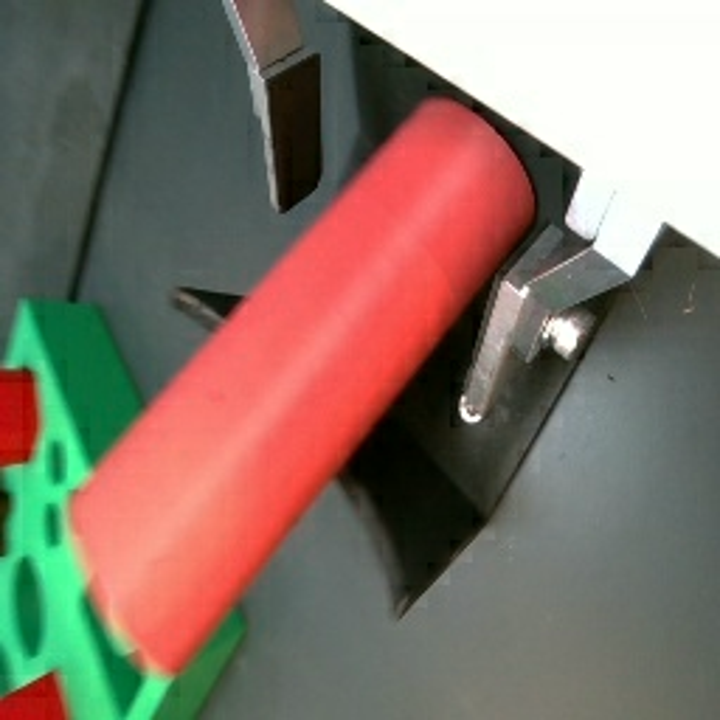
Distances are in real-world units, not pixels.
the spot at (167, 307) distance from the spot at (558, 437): 9.6 inches.
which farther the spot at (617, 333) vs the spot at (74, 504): The spot at (617, 333).
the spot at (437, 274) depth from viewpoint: 5.1 inches.
